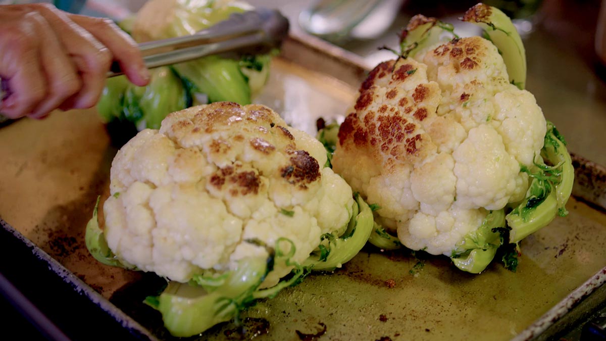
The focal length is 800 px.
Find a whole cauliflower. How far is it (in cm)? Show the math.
Position in the image: (224, 211)
Endpoints: (88, 223), (362, 201)
Apparent size = √((362 - 88)² + (223 - 201)²) = 275 px
Actual size ≈ 16.8 cm
Depth = focal length · actual size / apparent size = 800 · 16.8 / 275 = 48.9 cm
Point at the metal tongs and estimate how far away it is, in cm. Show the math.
Position in the image: (217, 39)
Endpoints: (111, 67), (288, 22)
Apparent size = √((288 - 111)² + (67 - 22)²) = 183 px
Actual size ≈ 15.6 cm
Depth = focal length · actual size / apparent size = 800 · 15.6 / 183 = 68.2 cm
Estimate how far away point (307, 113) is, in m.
0.730
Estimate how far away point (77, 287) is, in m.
0.495
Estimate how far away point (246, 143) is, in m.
0.496
